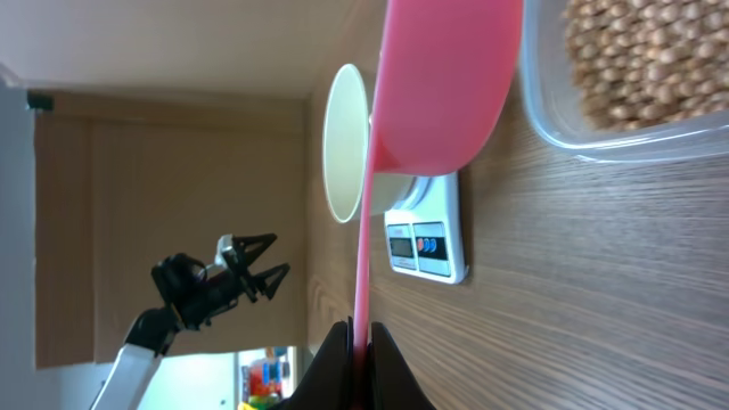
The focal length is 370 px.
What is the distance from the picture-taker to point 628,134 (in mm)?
144

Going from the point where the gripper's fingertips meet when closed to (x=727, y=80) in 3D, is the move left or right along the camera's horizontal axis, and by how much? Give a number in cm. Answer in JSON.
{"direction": "right", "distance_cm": 14.0}

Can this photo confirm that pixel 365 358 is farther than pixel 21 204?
No

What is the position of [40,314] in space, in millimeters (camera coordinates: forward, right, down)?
(996, -871, 301)

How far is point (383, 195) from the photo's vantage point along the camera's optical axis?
35.9cm

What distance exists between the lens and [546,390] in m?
0.267

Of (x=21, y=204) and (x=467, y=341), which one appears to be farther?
(x=21, y=204)

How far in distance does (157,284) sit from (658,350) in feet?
2.276

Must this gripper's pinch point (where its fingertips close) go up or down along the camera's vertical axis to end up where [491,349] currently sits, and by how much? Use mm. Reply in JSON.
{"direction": "down", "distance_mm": 93}

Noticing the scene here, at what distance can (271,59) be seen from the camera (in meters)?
0.928

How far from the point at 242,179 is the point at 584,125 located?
1083 millimetres

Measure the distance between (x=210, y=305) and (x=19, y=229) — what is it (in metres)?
2.260

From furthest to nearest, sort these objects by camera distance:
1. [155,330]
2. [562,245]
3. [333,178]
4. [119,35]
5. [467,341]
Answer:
1. [119,35]
2. [155,330]
3. [333,178]
4. [467,341]
5. [562,245]

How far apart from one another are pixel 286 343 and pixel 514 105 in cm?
106.8

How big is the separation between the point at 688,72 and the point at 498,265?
198mm

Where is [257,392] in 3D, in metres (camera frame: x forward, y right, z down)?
(2.376, -0.662, 1.216)

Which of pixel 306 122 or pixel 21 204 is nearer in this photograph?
pixel 306 122

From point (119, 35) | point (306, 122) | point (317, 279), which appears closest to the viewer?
point (119, 35)

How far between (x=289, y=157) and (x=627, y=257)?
41.83 inches

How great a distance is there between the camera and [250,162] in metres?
1.151

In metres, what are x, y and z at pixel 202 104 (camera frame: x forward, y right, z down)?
(1.117, -0.480, -0.305)

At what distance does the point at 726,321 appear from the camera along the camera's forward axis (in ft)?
0.554

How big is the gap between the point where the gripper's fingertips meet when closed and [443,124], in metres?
0.067

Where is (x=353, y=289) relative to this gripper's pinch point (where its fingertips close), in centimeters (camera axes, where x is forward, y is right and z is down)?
(60.7, -1.2, 12.7)

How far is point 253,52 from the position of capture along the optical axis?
88.5cm

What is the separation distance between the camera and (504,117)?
0.308 m

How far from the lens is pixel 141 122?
1074 mm
